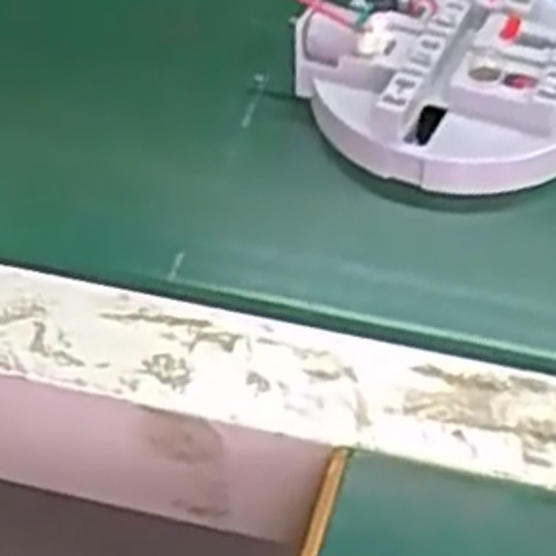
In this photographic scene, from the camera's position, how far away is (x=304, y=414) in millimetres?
338

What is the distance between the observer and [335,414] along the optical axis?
1.107 ft

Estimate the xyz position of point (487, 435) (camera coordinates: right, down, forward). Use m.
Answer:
(0.058, 0.043, 0.328)

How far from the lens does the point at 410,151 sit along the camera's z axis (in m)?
0.40

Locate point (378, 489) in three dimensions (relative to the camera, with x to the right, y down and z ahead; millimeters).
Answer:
(26, 55, 312)

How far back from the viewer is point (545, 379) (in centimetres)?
34.1

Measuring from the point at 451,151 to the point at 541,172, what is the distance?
0.03 metres

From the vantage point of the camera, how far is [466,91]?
411 mm

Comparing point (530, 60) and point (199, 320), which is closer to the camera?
point (199, 320)

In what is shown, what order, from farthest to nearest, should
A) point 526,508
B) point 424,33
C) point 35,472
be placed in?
point 424,33, point 35,472, point 526,508

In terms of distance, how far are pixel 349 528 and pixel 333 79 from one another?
182 millimetres

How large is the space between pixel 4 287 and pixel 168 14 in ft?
2.14

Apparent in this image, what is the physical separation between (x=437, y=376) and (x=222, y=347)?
6.3 centimetres

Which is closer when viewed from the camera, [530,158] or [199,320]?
[199,320]

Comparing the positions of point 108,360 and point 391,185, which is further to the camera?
point 391,185

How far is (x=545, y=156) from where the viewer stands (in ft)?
1.31

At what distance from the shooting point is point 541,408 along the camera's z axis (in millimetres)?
334

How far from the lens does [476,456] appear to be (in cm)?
32.3

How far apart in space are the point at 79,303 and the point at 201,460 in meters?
0.06

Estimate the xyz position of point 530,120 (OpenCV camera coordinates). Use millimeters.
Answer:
(83, -52, 403)

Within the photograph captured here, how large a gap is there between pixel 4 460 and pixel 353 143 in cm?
15.5

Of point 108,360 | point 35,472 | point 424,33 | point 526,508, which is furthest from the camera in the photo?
point 424,33

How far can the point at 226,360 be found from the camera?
13.70 inches
